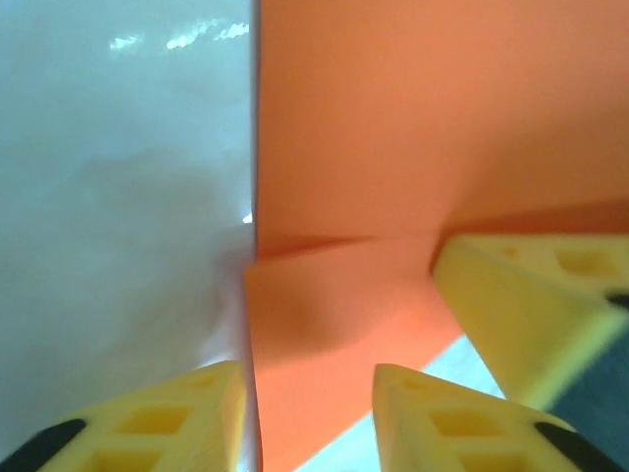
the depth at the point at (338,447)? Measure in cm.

~15.1cm.

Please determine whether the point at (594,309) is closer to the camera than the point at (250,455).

Yes.

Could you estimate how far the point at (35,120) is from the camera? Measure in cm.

~6.2cm.

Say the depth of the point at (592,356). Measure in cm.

~6.5cm.

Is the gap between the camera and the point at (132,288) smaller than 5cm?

No.

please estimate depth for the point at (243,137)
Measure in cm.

~8.4cm.

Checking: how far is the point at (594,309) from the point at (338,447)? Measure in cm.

~11.9cm.

